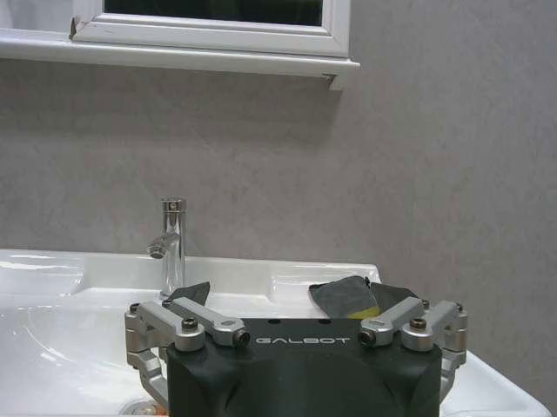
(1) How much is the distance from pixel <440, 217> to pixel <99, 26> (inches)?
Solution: 29.2
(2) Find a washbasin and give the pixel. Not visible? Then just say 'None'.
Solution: <51, 269>
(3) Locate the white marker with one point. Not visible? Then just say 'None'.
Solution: None
